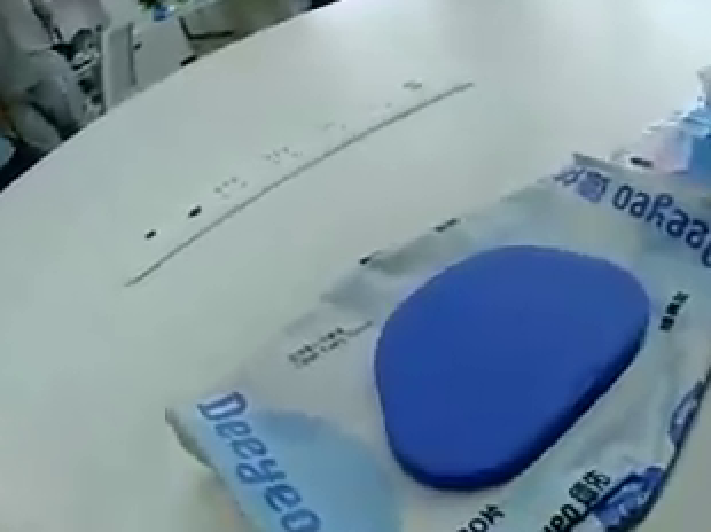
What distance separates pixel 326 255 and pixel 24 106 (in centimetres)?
241.2

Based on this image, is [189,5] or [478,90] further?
[189,5]

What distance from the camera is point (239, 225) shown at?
279mm

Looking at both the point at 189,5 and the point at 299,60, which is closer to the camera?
the point at 299,60

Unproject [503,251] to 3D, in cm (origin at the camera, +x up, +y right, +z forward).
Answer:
(0.7, 5.7, 18.4)

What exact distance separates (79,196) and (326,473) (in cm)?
43.5

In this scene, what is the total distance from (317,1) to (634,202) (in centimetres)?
253.3

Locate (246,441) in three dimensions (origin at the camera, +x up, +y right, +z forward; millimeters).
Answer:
(-54, -35, 142)

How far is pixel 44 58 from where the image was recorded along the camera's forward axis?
1.841 meters

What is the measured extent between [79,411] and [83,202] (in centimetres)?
27.9

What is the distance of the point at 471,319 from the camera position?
162 millimetres

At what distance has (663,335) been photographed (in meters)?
0.143

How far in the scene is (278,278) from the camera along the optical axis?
231 millimetres

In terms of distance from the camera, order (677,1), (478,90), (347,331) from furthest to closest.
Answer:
(677,1), (478,90), (347,331)

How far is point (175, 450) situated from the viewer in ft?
0.561

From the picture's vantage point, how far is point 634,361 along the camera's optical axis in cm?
14.0

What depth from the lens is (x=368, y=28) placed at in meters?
0.598

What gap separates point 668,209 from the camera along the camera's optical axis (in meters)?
0.172

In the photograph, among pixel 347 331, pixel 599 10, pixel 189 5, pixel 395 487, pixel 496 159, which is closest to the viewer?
pixel 395 487

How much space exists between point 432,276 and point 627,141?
6.75 inches

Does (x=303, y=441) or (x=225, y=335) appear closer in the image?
(x=303, y=441)

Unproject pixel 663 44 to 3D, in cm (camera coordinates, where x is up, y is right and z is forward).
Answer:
(25.0, 30.3, 39.3)

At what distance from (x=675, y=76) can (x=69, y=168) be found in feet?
2.172
